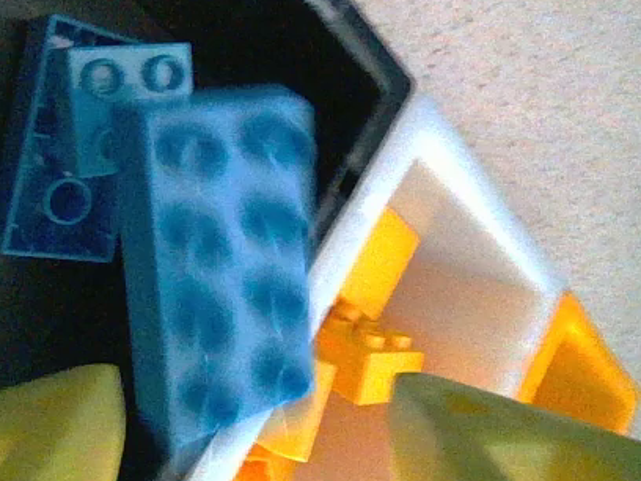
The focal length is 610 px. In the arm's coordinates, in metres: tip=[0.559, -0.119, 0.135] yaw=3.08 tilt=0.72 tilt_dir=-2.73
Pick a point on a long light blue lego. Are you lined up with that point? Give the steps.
Long light blue lego: at (214, 257)
Going straight down, the gripper lands at: (189, 357)
Offset right in the image ≈ 0.006 m
Offset up in the image ≈ 0.017 m
Image right, in the arm's axes = (cos(yaw), sin(yaw)) = (cos(3.08), sin(3.08)) = (-0.998, 0.062)
Image up, in the arm's axes = (-sin(yaw), cos(yaw)) = (-0.062, -0.998)
Move = offset right · image right + offset up · image up = 0.006 · (-0.998, 0.062) + 0.017 · (-0.062, -0.998) = (-0.007, -0.017) m
New position = tip + move = (0.559, -0.119) + (-0.007, -0.017) = (0.552, -0.136) m
Distance to move = √((-0.007)² + (-0.017)²) = 0.018 m
Lined up (within 0.02 m)? 0.018 < 0.02, so yes
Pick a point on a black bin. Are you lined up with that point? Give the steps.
Black bin: at (324, 5)
Going straight down, the gripper lands at: (189, 357)
Offset right in the image ≈ 0.049 m
Offset up in the image ≈ 0.065 m
Image right, in the arm's axes = (cos(yaw), sin(yaw)) = (cos(3.08), sin(3.08)) = (-0.998, 0.062)
Image up, in the arm's axes = (-sin(yaw), cos(yaw)) = (-0.062, -0.998)
Move = offset right · image right + offset up · image up = 0.049 · (-0.998, 0.062) + 0.065 · (-0.062, -0.998) = (-0.053, -0.062) m
New position = tip + move = (0.559, -0.119) + (-0.053, -0.062) = (0.506, -0.181) m
Distance to move = √((-0.053)² + (-0.062)²) = 0.082 m
Lined up (within 0.02 m)? 0.082 ≥ 0.02, so no
